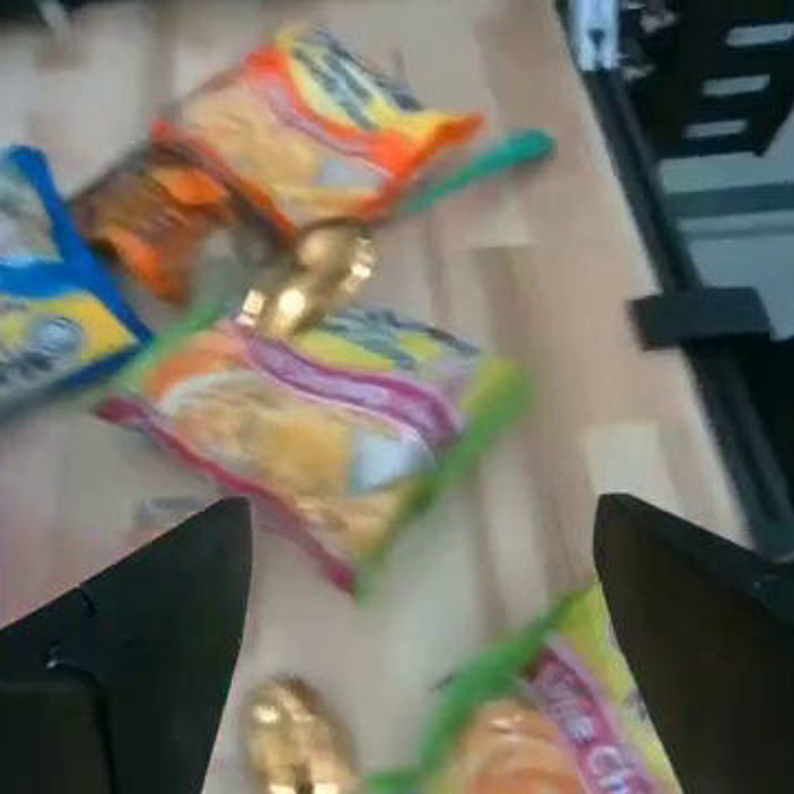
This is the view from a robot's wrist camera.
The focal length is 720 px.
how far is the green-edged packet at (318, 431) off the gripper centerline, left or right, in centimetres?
left 2.8
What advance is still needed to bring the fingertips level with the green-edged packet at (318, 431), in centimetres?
13.8
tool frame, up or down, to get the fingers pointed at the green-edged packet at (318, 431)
down
